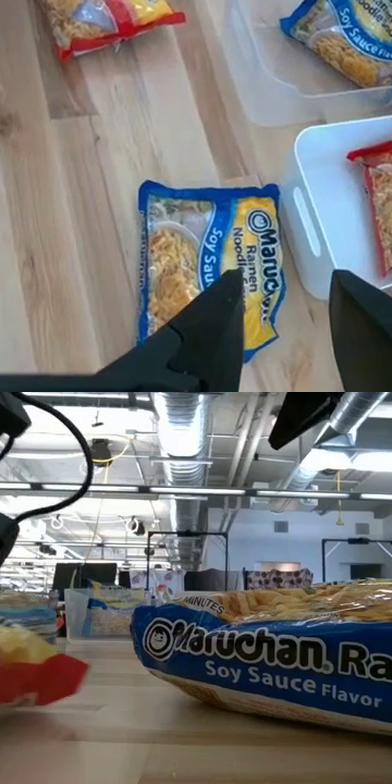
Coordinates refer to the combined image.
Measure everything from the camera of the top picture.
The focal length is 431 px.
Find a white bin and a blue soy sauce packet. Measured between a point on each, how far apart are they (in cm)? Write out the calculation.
White bin: at (316, 227), depth: about 32.9 cm
Blue soy sauce packet: at (207, 262), depth: about 33.7 cm
Offset in the image plane: about 8.9 cm
Depth offset = 33.7 - 32.9 = 0.8 cm
Distance = sqrt(offset in the image plane^2 + depth offset^2) = sqrt(8.9^2 + 0.8^2) = 8.9 cm
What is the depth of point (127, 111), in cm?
39.7
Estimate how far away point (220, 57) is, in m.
0.444
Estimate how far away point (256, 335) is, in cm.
33.2
